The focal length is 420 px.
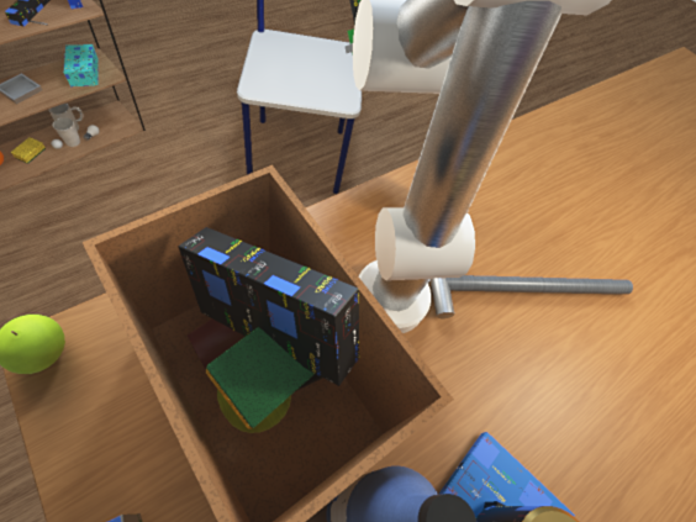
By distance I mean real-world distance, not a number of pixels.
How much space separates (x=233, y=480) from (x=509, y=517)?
30.0 cm

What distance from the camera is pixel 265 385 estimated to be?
386mm

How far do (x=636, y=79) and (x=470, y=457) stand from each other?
1.052 meters

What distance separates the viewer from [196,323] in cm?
57.9

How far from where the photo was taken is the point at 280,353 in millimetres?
402

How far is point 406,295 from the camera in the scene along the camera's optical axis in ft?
1.827

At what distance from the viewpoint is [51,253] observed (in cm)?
152.0

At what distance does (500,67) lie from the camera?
31.0 cm

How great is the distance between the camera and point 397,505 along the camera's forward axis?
0.302 m

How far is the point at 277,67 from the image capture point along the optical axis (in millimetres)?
1533

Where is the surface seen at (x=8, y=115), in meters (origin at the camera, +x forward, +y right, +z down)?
(1.465, -1.218, -0.521)

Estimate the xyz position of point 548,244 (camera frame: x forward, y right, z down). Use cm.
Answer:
(75.3, 35.5, -2.9)

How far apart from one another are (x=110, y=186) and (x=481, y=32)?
177.1cm

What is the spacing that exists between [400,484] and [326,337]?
0.124 m

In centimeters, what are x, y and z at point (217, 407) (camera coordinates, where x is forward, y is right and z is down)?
(53.1, -16.5, 18.5)

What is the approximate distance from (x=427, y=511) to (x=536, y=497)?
367 mm

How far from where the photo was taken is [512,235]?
0.751 meters

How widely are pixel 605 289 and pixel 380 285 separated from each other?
395 millimetres
